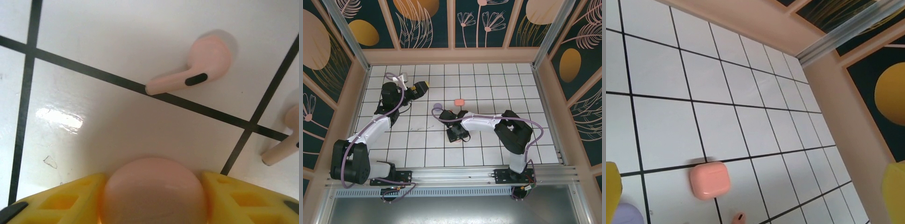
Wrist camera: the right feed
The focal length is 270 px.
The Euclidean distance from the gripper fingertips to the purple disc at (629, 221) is 21.8 centimeters.
